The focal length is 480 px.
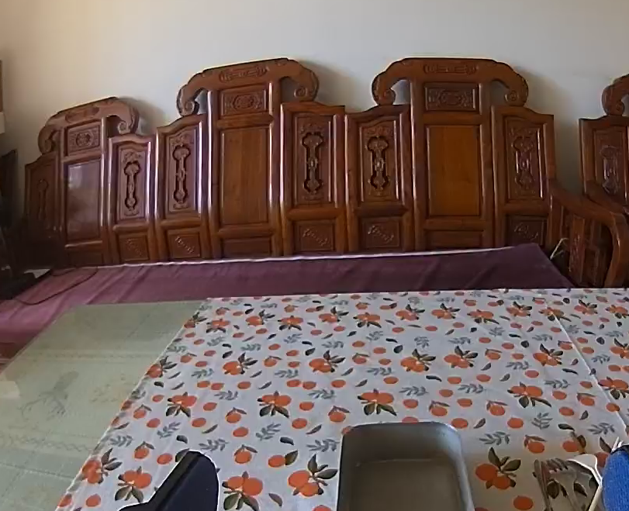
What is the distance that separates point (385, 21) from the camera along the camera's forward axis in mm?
1499

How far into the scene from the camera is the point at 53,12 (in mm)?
1667

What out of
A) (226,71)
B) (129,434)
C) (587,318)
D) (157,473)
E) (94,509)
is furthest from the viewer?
(226,71)

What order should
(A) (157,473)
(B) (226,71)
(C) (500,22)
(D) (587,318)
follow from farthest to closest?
(B) (226,71) → (C) (500,22) → (D) (587,318) → (A) (157,473)

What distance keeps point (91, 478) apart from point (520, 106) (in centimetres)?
155.3

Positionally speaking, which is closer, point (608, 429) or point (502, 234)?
point (608, 429)

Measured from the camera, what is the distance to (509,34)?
142.9 cm

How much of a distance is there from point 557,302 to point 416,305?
278 mm

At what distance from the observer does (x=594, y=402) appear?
1.745 feet

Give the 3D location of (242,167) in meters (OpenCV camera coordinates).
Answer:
(-0.257, -0.309, 1.642)

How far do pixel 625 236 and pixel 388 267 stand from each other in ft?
2.253

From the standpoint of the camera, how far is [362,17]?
1507mm

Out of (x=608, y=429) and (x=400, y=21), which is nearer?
(x=608, y=429)

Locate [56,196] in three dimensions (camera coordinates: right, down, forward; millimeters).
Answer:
(-1103, -276, 1805)

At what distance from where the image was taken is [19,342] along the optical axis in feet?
4.059

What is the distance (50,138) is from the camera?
177.9 cm

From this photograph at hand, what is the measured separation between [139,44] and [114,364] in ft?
4.535

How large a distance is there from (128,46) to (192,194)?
0.688 metres

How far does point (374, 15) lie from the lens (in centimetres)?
150.0

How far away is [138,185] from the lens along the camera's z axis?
5.666 feet

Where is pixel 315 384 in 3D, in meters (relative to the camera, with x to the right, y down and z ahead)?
(-0.002, 0.182, 0.662)

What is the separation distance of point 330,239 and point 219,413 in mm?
1036

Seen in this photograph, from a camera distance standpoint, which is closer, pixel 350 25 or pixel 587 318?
pixel 587 318
